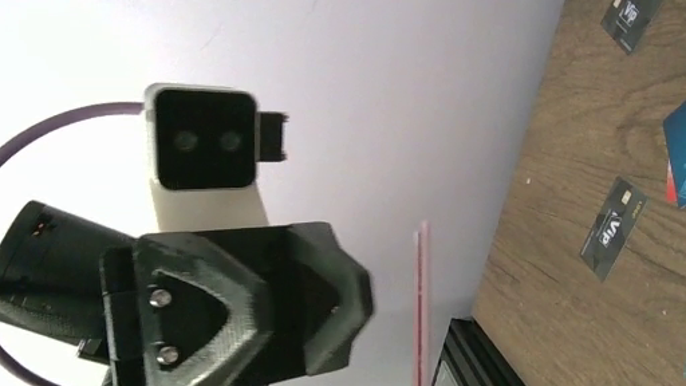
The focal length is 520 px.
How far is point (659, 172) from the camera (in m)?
0.426
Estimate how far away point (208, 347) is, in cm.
17.0
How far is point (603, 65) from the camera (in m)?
0.536
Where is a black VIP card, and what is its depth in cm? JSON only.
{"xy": [622, 208], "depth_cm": 46.5}
